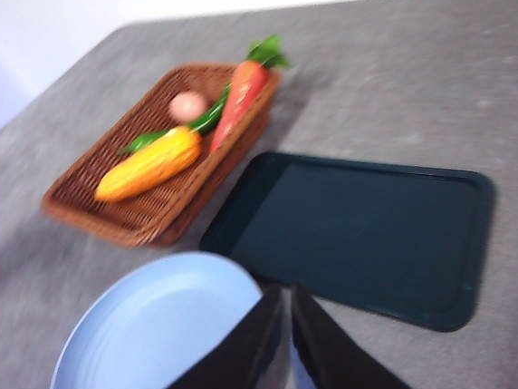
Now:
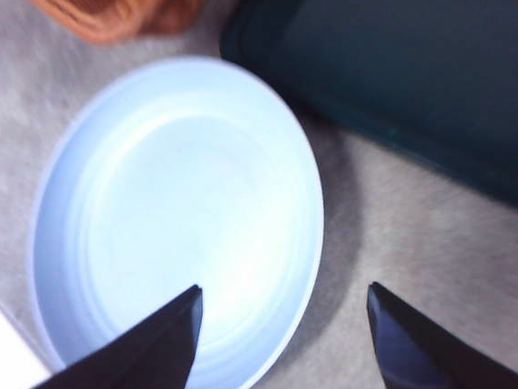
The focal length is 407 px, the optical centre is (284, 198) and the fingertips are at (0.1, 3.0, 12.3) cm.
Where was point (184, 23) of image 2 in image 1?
[175, 239]
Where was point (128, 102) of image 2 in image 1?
[138, 283]
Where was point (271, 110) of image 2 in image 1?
[232, 275]
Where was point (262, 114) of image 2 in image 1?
[229, 277]
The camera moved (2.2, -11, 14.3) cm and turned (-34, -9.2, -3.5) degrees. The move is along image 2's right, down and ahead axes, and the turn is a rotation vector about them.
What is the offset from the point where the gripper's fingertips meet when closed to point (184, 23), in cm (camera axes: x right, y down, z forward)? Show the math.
Same point in image 1: (175, 239)
Lens distortion: small
With the camera's turn undone = (175, 239) rotated by (34, 9.2, 3.5) degrees = (241, -24)
Parallax in x = 241 - 184 = 57 px
Pixels from centre = 241 - 284 = -43 px
Depth = (focal length * move right - pixels from centre * move ahead) / parallax = (407 * 2.2 - (-43) * 14.3) / 57 = (895.4 - (-614.9)) / 57 = 1510.3 / 57 = 26.5 cm
Right of the camera = (x - centre x) * depth / focal length = (184 - 284) * 26.5 / 407 = -6.5 cm
Down from the camera = (y - centre y) * depth / focal length = (23 - 198) * 26.5 / 407 = -11.4 cm
From the fingertips = (right, down, depth) - fingertips = (-6.5, -11.4, 26.5) - (0.1, 3.0, 12.3) = (-6.6, -14.4, 14.2) cm
If I closed now, would that point be between the fingertips? no
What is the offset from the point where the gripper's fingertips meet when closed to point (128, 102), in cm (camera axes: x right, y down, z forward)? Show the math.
Same point in image 1: (138, 283)
Lens distortion: small
With the camera's turn undone = (138, 283) rotated by (34, 9.2, 3.5) degrees = (206, 26)
Parallax in x = 206 - 128 = 78 px
Pixels from centre = 206 - 284 = -78 px
Depth = (focal length * move right - pixels from centre * move ahead) / parallax = (407 * 2.2 - (-78) * 14.3) / 78 = (895.4 - (-1115.4)) / 78 = 2010.8 / 78 = 25.8 cm
Right of the camera = (x - centre x) * depth / focal length = (128 - 284) * 25.8 / 407 = -9.9 cm
Down from the camera = (y - centre y) * depth / focal length = (102 - 198) * 25.8 / 407 = -6.1 cm
From the fingertips = (right, down, depth) - fingertips = (-9.9, -6.1, 25.8) - (0.1, 3.0, 12.3) = (-10.0, -9.1, 13.5) cm
If I closed now, would that point be between the fingertips? no
